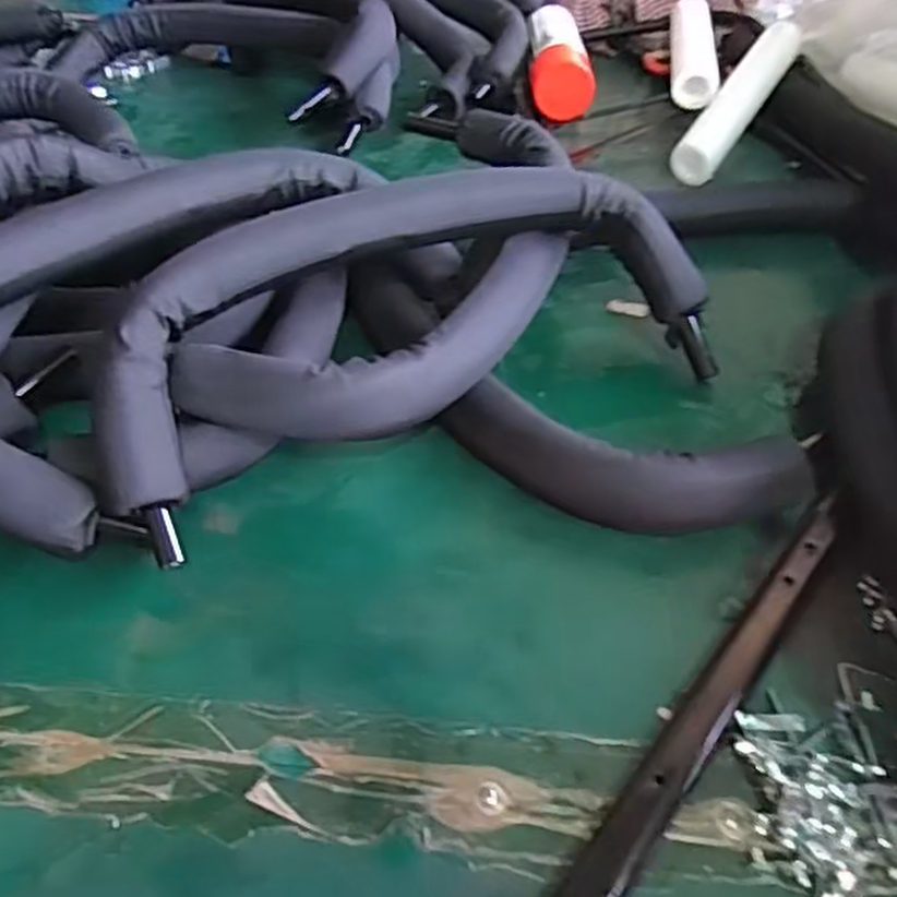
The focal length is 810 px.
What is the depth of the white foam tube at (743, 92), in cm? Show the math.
Endpoints: (796, 24), (679, 181)
Actual size ≈ 19.8 cm
Apparent size = sqrt((796 - 679)^2 + (181 - 24)^2) = 196 px
Distance = focal length * actual size / apparent size = 810 * 19.8 / 196 = 81.8 cm
